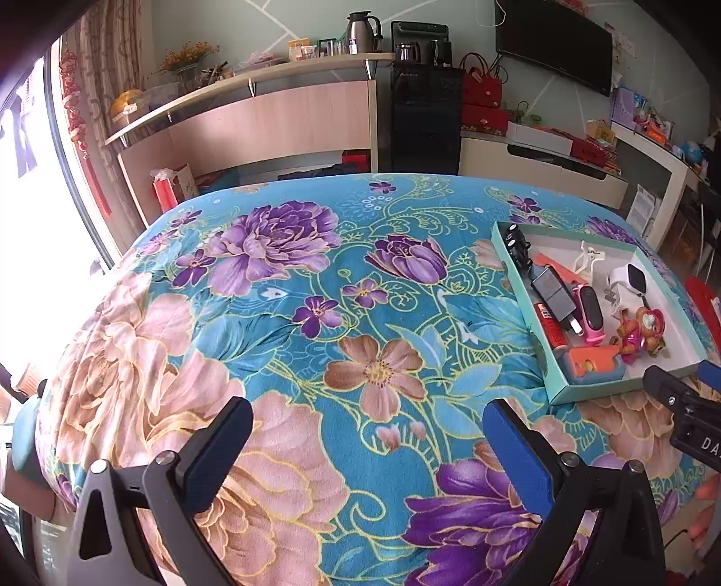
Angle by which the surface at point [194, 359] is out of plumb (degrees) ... 90°
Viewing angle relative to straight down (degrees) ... 46°
